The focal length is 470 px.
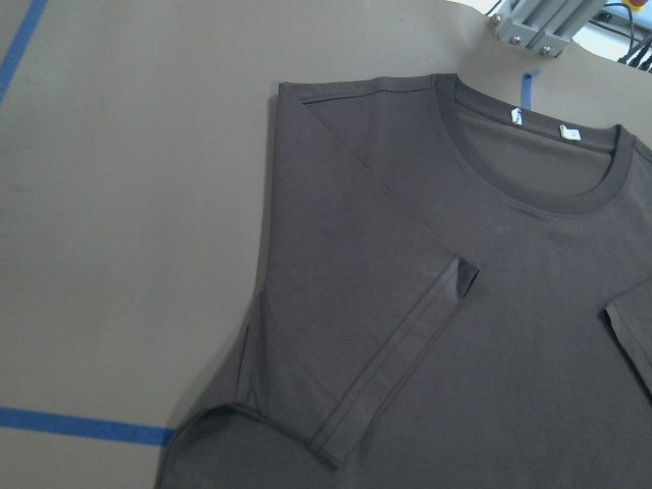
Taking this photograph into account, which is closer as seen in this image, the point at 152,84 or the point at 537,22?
the point at 152,84

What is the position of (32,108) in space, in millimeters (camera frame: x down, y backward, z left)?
(-93, -315, 196)

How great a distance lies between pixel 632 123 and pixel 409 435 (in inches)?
14.77

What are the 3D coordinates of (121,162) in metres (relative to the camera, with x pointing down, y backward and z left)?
(-0.057, -0.317, 0.137)

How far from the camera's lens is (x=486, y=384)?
0.33 m

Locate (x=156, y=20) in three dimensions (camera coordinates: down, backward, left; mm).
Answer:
(-174, -362, 130)

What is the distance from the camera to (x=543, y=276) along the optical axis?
0.37 metres

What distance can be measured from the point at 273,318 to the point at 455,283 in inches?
5.39

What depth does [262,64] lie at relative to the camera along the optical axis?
0.37 meters

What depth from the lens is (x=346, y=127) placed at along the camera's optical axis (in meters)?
0.37

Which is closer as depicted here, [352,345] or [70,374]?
[70,374]

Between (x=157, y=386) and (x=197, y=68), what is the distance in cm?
23.0

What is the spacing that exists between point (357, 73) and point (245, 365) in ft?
0.82

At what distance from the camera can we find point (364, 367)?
0.31m

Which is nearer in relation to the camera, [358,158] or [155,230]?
[155,230]

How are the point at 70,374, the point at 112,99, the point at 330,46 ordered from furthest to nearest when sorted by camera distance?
the point at 330,46 > the point at 112,99 > the point at 70,374

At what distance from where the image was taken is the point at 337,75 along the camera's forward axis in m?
0.39

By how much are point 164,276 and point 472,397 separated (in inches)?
8.58

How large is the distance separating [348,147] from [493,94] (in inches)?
6.15

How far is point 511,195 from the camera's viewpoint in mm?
389

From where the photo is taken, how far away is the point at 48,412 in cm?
25.8

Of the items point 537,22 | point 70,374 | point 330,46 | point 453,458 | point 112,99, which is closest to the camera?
point 70,374

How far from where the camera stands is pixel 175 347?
11.25 inches
